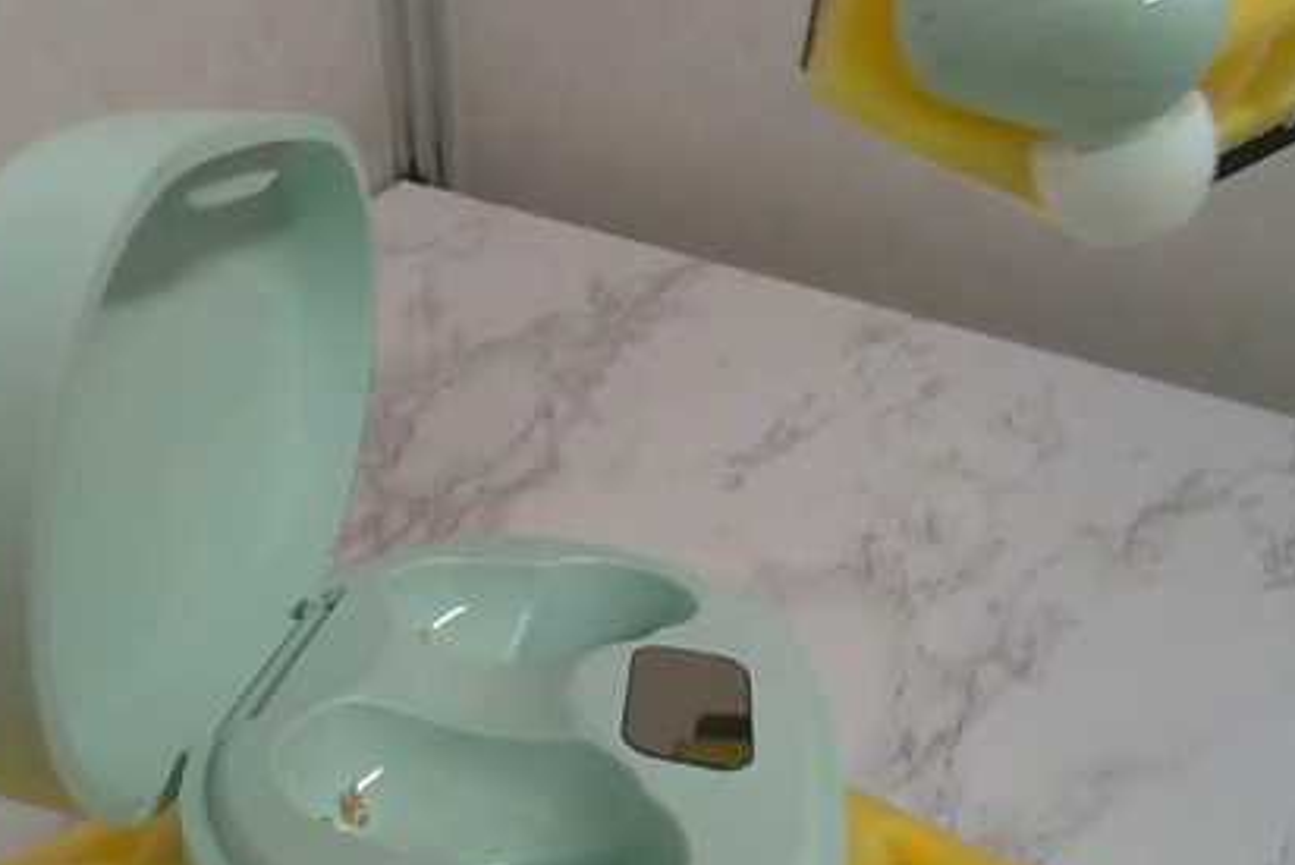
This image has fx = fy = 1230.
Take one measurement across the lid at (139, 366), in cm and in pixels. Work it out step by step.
Real size ≈ 3.7 cm
Opposite edges: (55, 807), (187, 115)
Size in the image = √((187 − 55)² + (807 − 115)²) = 704 px
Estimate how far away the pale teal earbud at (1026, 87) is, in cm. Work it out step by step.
Real size ≈ 1.7 cm
Opposite edges: (929, 89), (1199, 86)
Size in the image = √((1199 − 929)² + (89 − 86)²) = 270 px
Distance from the camera = focal length × real size ÷ size in the image = 1230 × 1.7 ÷ 270 = 7.7 cm
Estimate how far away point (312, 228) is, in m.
0.097
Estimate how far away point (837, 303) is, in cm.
70.7
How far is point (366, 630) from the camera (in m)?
0.091
